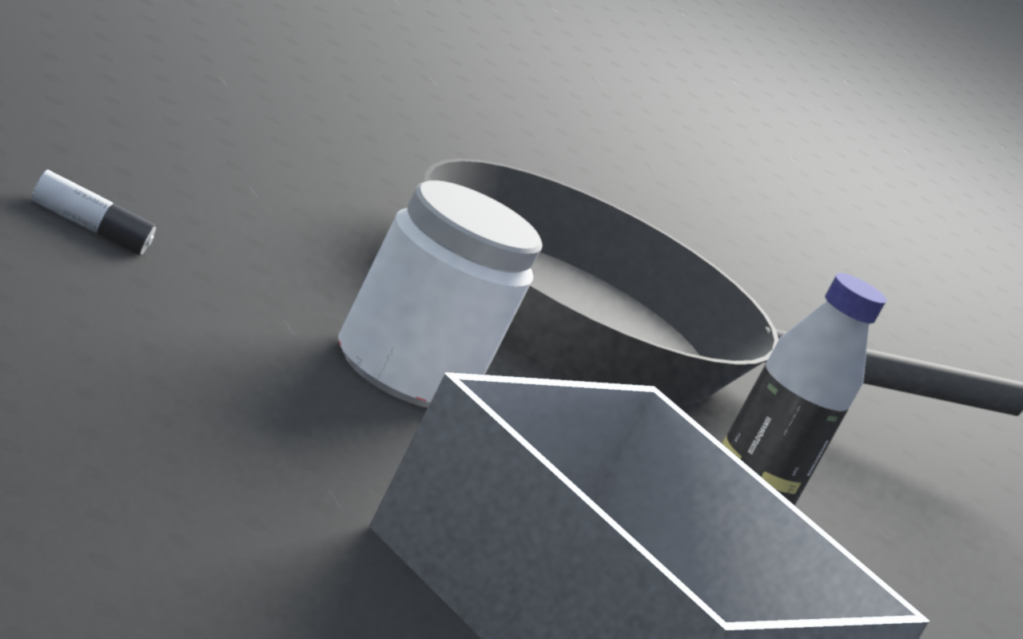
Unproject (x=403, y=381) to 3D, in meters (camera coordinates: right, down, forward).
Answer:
(-0.056, 0.032, 1.389)

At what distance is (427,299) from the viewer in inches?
54.10

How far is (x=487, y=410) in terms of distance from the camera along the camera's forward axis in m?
1.196

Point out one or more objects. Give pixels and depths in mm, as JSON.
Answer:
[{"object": "pan", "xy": [658, 303], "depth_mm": 1713}, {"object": "battery", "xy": [93, 212], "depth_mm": 1404}]

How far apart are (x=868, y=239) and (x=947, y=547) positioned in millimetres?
608

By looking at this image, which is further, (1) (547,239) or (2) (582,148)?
(2) (582,148)

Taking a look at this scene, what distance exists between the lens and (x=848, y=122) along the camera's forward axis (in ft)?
8.242

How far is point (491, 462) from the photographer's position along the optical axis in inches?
46.93

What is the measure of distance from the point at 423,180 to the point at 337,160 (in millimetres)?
69

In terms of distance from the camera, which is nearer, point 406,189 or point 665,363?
point 665,363

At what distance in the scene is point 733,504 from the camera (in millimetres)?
1283

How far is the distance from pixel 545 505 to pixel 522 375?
34.8 centimetres

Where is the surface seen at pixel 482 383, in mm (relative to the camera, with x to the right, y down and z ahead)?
(-13, 30, 1229)

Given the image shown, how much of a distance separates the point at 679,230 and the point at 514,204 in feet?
0.813

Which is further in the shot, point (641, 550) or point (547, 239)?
point (547, 239)

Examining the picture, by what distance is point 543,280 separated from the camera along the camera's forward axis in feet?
5.473

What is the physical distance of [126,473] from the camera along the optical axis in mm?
1178

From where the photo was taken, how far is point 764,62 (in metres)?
2.584
